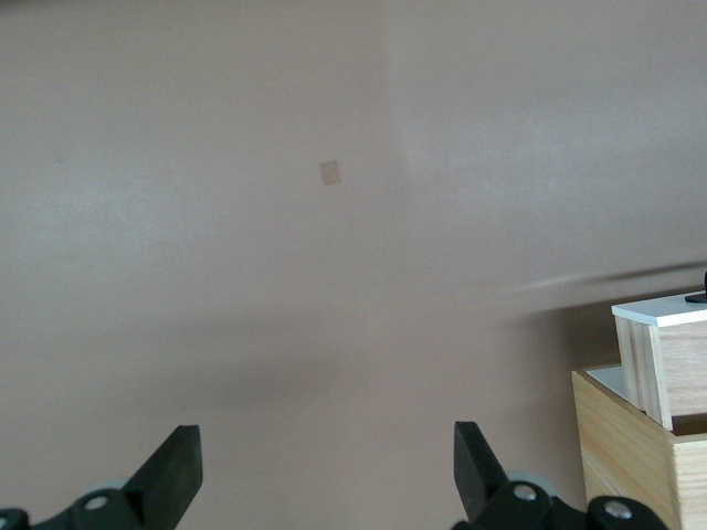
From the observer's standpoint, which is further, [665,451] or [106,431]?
[106,431]

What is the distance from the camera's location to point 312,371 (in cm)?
59.5

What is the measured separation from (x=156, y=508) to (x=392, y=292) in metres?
0.473

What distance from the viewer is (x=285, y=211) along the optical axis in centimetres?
57.8

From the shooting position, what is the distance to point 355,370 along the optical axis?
1.936ft

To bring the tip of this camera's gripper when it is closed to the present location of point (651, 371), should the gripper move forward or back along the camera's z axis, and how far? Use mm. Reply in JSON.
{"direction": "forward", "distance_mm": 242}

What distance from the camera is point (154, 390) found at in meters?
0.612

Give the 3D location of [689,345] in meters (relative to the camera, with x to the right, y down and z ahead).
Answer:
(0.340, 0.077, 0.433)

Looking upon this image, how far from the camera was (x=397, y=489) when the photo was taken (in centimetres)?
60.0

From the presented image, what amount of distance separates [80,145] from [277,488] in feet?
1.831

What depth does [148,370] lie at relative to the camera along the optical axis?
2.002ft

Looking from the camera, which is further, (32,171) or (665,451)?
(32,171)

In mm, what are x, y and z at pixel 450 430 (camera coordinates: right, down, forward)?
(128, 221, 588)

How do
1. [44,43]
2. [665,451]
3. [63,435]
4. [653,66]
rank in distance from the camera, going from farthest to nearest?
[63,435], [44,43], [653,66], [665,451]

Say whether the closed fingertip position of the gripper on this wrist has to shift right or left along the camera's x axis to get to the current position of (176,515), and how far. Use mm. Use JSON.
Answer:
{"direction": "left", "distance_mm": 45}

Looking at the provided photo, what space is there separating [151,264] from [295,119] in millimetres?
283

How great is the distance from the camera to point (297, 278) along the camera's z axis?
0.585m

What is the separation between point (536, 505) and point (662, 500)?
41.6 centimetres

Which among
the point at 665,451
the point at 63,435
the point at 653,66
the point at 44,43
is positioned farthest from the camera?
the point at 63,435

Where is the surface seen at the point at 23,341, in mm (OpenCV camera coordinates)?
(-486, 105, 619)

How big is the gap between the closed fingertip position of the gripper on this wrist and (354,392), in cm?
44.2

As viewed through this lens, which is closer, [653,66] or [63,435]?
[653,66]

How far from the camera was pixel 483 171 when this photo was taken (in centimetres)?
55.6

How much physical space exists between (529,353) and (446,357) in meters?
0.110

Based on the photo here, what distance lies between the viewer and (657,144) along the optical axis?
21.19 inches

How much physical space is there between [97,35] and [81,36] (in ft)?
0.077

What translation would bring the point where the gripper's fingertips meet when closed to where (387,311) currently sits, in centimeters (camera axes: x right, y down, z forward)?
(5.1, -0.5, 41.6)
